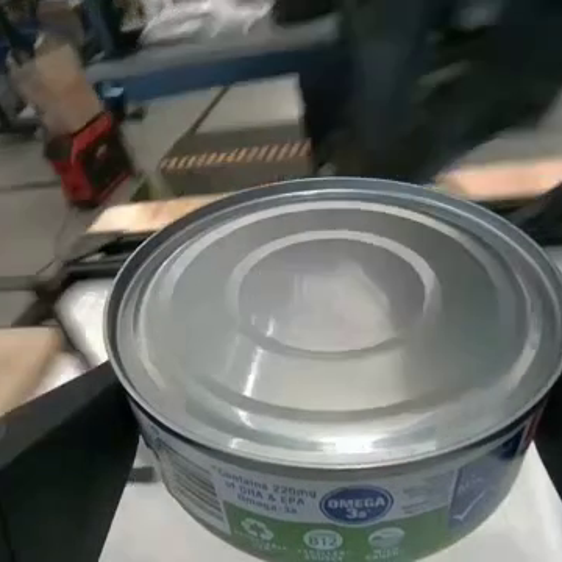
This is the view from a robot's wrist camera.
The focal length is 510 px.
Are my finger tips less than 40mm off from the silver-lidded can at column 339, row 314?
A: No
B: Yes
B
